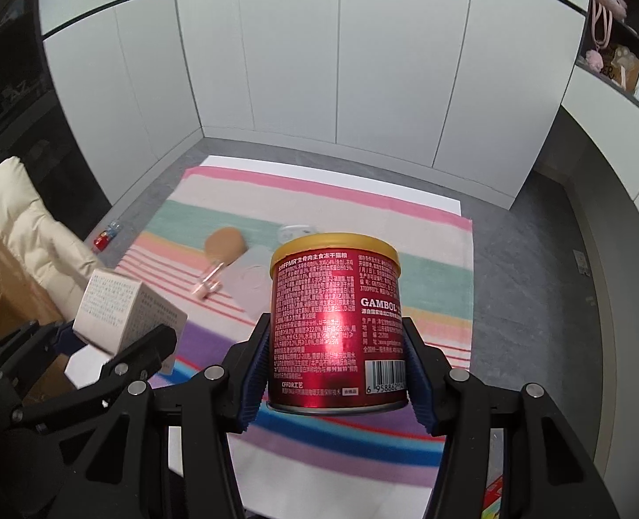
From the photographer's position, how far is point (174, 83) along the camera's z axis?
3.614 ft

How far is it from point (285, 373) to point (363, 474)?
0.804ft

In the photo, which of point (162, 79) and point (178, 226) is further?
point (162, 79)

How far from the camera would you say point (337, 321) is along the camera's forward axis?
0.084 meters

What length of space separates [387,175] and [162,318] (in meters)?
1.231

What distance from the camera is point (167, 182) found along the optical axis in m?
1.252

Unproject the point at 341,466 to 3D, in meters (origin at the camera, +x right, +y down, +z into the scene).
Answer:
(0.020, 0.223, 0.228)

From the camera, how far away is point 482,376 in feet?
2.207

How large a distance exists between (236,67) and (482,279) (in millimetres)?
1457

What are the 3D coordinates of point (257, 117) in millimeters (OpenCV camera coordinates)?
(-336, -743, 1265)

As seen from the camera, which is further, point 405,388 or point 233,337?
point 233,337

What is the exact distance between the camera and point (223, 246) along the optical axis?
1.261ft

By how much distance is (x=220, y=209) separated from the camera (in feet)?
1.480

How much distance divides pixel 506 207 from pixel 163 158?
1836 mm

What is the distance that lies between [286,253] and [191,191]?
47.2 cm

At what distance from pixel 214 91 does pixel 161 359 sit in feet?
5.064

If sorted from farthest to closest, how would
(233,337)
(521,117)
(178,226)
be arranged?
(521,117) → (178,226) → (233,337)

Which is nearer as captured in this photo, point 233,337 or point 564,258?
point 233,337

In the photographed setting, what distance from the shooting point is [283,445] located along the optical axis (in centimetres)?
24.4

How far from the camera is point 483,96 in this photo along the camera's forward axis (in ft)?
2.451

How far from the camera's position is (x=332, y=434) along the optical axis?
0.251 meters

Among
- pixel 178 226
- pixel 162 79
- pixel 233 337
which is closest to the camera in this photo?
pixel 233 337

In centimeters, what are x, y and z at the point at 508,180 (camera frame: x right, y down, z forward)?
(84.3, -35.1, 96.5)
